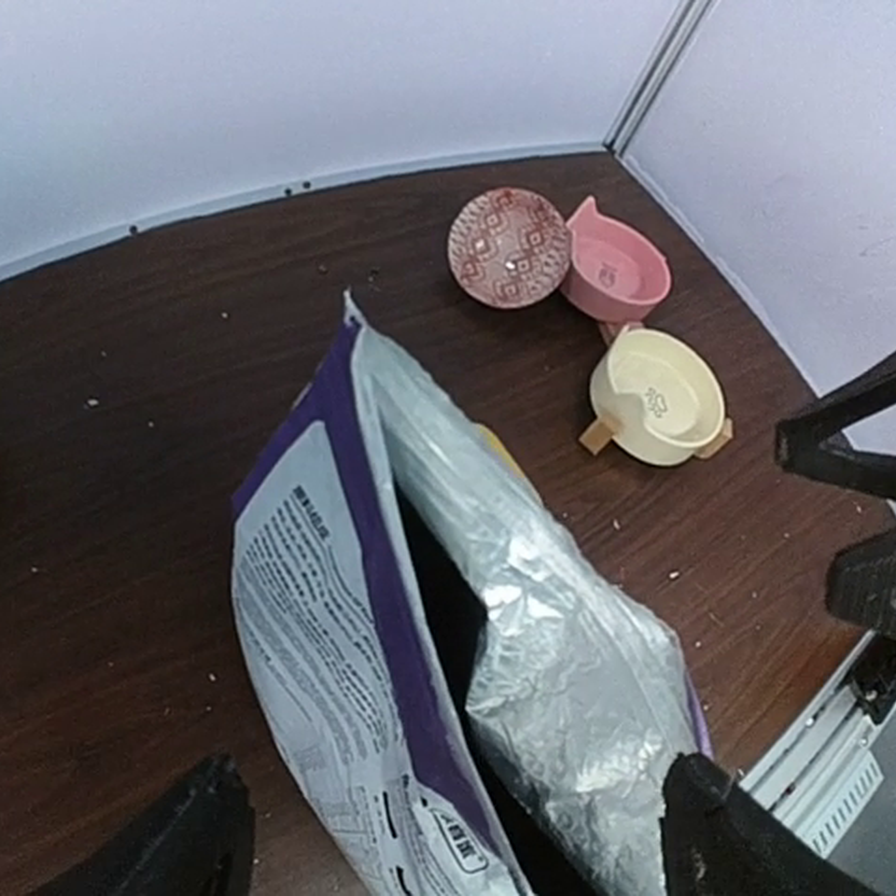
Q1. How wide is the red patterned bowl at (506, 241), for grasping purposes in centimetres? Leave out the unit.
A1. 11.7

